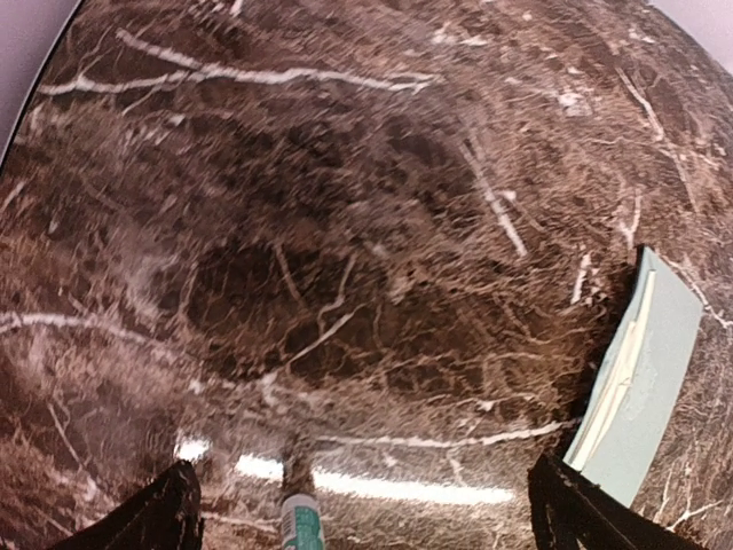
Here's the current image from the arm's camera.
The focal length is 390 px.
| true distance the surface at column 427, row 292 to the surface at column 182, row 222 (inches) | 6 |
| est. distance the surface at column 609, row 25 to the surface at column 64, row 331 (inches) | 21 |
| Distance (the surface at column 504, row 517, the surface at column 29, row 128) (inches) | 17 |
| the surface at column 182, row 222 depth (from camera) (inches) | 8 |
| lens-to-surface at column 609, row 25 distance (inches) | 11 |
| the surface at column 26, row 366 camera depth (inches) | 7 |
